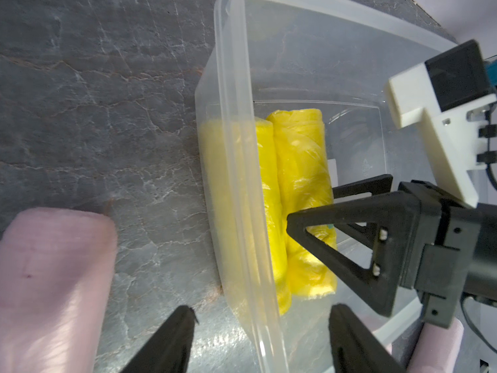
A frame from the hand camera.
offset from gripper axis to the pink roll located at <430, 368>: Right by 253 millimetres, down by 273 millimetres
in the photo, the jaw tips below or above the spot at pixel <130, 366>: Above
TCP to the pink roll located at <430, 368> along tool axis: 116 millimetres
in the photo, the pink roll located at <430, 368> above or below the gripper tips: Below
